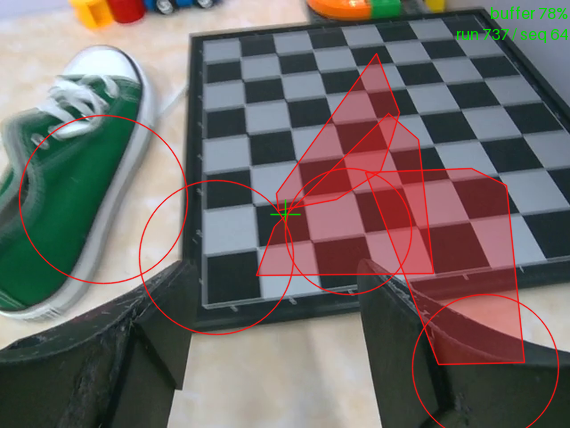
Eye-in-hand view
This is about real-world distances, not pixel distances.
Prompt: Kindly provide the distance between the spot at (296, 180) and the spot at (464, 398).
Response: Measured in 3D, the distance from the spot at (296, 180) to the spot at (464, 398) is 9.0 inches.

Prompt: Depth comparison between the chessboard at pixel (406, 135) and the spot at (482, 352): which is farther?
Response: Of the chessboard at pixel (406, 135) and the spot at (482, 352), the one farther from the camera is the chessboard at pixel (406, 135).

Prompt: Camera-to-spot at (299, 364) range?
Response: The depth of the spot at (299, 364) is 9.1 inches.

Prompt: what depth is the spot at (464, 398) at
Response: Measured from the camera, the spot at (464, 398) is 2.5 inches away.

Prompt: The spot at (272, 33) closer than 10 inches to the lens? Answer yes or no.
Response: no

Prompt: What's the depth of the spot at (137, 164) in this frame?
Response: The range from the camera to the spot at (137, 164) is 12.7 inches.

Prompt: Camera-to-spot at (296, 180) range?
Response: Relative to the camera, the spot at (296, 180) sits at a depth of 11.2 inches.

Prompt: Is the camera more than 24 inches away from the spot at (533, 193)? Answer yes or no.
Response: no

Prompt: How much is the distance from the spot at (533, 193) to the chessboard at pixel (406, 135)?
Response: The distance of the spot at (533, 193) from the chessboard at pixel (406, 135) is about 3.9 inches.

